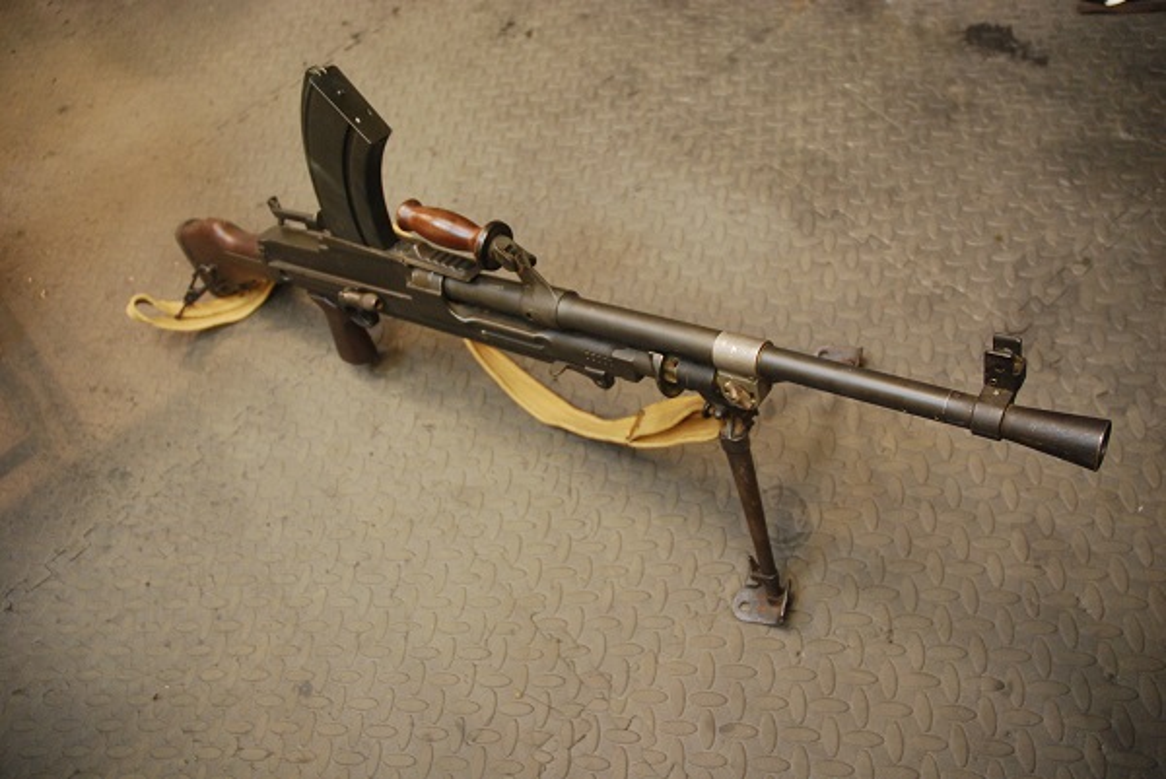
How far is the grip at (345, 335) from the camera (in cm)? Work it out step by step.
Edge pixels: (311, 296), (375, 364)
Real span: about 11.6 cm
Apparent span = sqrt((375 - 311)^2 + (364 - 296)^2) = 93 px
Focal length: about 870 px
Distance = focal length * real span / apparent span = 870 * 11.6 / 93 = 108.5 cm
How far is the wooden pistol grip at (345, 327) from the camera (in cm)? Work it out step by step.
Edge pixels: (311, 296), (376, 364)
Real span: about 11.7 cm
Apparent span = sqrt((376 - 311)^2 + (364 - 296)^2) = 94 px
Distance = focal length * real span / apparent span = 870 * 11.7 / 94 = 108.3 cm
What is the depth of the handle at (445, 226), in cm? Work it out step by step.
Edge pixels: (396, 213), (479, 241)
Real span: about 8.5 cm
Apparent span = sqrt((479 - 396)^2 + (241 - 213)^2) = 88 px
Distance = focal length * real span / apparent span = 870 * 8.5 / 88 = 84.0 cm
